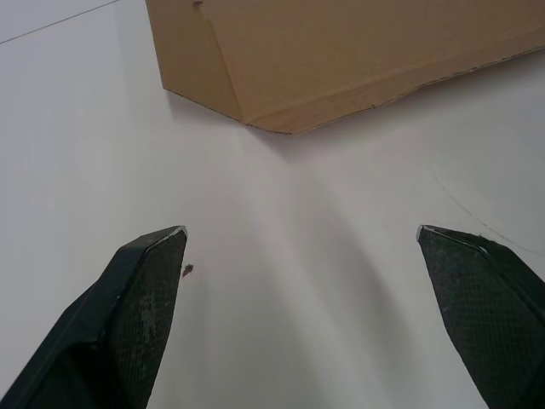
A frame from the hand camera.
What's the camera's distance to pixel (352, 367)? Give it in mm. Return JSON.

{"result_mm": 132}

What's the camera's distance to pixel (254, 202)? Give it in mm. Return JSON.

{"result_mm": 170}

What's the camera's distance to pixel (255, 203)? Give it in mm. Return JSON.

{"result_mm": 170}

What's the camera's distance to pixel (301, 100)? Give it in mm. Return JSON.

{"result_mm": 186}

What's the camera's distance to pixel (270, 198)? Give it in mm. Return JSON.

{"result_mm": 170}

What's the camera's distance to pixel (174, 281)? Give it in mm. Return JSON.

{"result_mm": 91}

